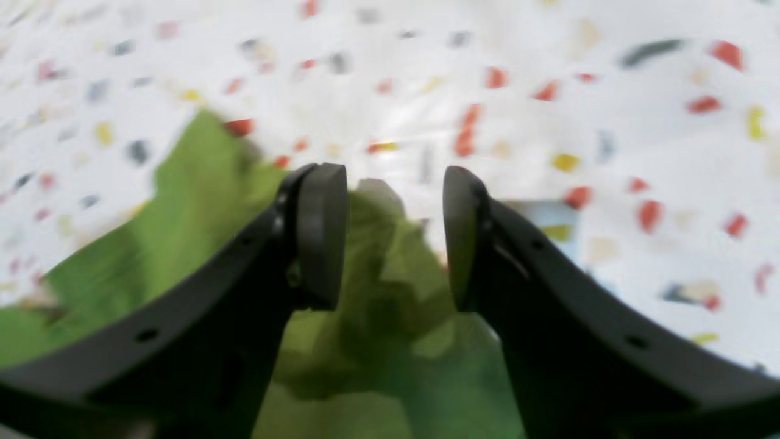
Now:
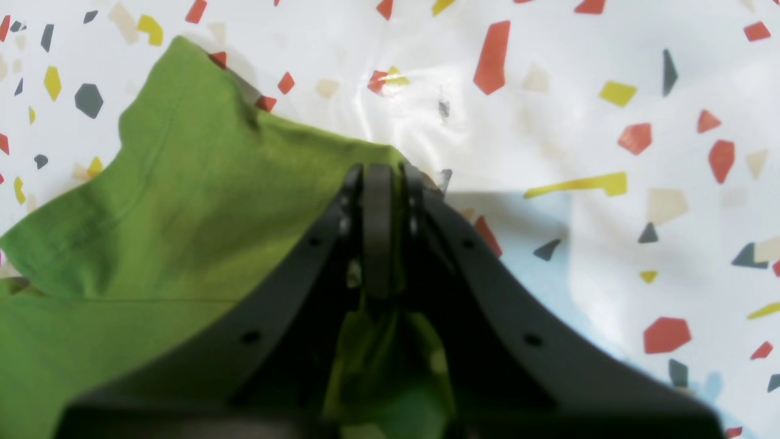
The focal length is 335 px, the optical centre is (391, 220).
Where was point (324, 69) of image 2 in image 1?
[332, 135]
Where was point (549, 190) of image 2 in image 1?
hidden
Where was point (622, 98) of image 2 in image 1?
[568, 166]
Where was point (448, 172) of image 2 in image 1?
[431, 220]
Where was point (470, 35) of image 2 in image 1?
[449, 112]
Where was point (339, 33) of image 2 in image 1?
[344, 107]
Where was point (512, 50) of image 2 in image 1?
[481, 126]
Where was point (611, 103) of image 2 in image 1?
[560, 170]
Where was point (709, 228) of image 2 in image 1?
[642, 272]
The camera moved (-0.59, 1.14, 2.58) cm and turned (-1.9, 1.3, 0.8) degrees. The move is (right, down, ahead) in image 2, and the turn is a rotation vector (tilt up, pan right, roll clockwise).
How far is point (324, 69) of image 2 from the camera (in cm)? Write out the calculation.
Same point in image 1: (332, 135)
Lens distortion: small
With the camera's turn undone = (332, 135) rotated by (1.9, -1.3, -0.8) degrees = (322, 124)
Disparity in y = 124 − 69 = 55 px
Pixels from centre = 124 − 220 = -96 px
Depth = (focal length × move down − pixels from centre × move ahead) ÷ disparity = (335 × 1.14 − (-96) × 2.58) ÷ 55 = (381.9 − (-247.68)) ÷ 55 = 629.58 ÷ 55 = 11.4 cm
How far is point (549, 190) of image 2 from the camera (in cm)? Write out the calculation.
Same point in image 1: hidden, so can't triangulate
Depth by eye ≈ 10.8 cm
